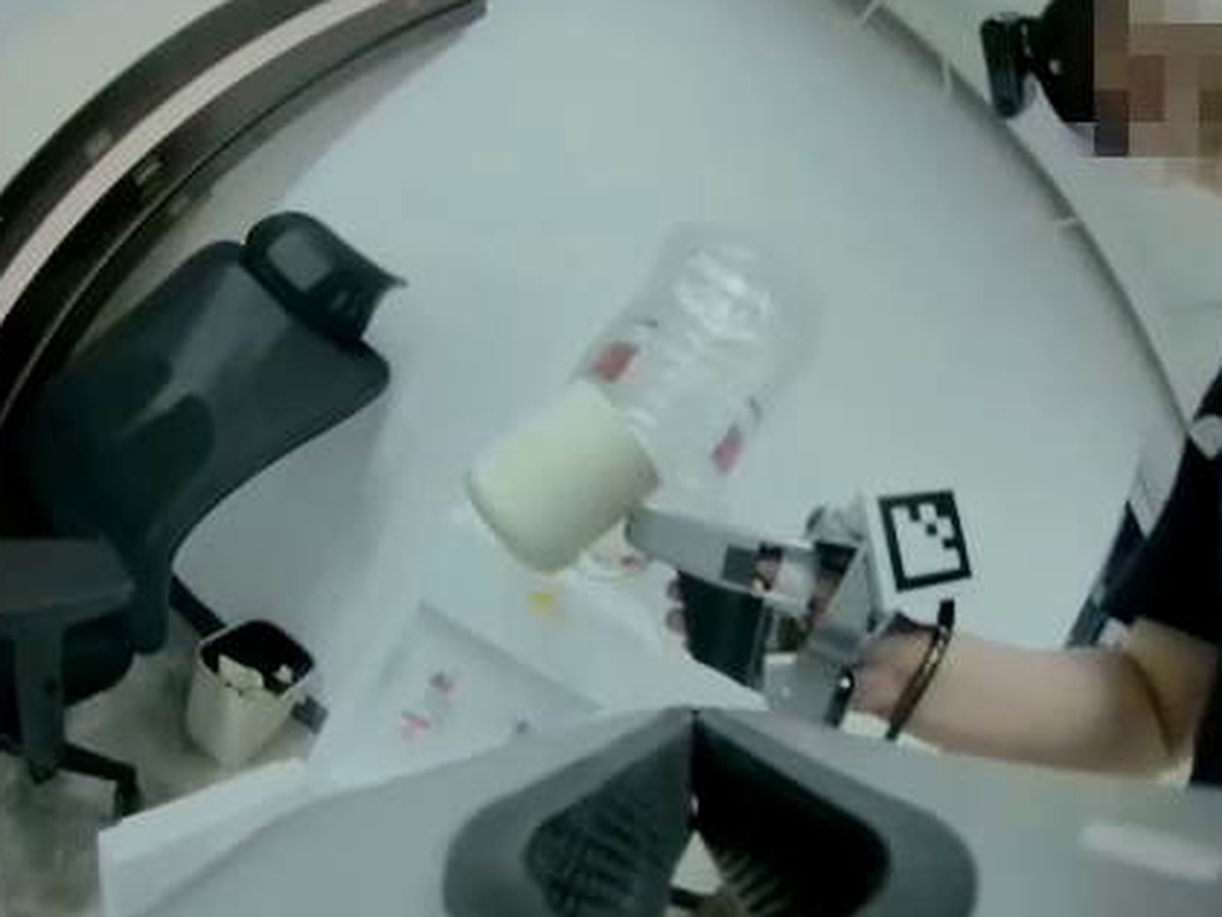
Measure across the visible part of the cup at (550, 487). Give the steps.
True size ≈ 8.7 cm
Opposite edges: (496, 533), (626, 425)
Size in the image = √((626 - 496)² + (533 - 425)²) = 169 px
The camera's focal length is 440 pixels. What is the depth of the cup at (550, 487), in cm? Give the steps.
Distance from the camera = focal length · true size / size in the image = 440 · 8.7 / 169 = 22.7 cm
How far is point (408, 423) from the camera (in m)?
0.845
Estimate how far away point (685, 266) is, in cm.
55.6
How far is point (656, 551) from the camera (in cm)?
23.4
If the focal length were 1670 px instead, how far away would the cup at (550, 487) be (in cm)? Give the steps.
Distance from the camera = focal length · true size / size in the image = 1670 · 8.7 / 169 = 86.0 cm
